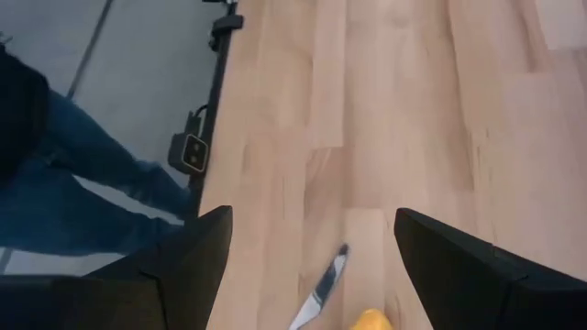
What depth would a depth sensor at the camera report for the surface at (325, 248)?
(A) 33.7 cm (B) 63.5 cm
A
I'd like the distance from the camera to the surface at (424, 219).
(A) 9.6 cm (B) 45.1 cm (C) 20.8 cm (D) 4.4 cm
A
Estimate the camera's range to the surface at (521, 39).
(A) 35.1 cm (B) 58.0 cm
A
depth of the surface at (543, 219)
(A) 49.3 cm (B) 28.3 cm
B
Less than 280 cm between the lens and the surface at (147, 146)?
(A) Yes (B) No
A
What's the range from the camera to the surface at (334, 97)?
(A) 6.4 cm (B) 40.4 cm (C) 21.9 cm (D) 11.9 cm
B
